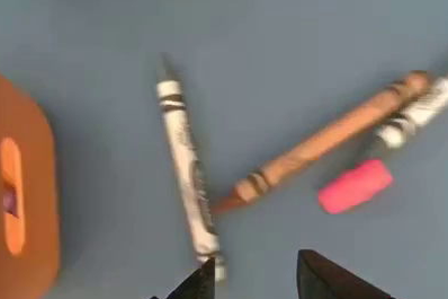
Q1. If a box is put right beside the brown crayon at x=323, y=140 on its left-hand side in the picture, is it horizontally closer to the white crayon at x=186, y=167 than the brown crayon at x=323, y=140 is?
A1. yes

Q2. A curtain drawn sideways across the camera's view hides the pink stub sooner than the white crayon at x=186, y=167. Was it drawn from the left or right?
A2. right

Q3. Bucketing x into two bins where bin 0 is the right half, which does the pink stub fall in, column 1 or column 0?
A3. column 0

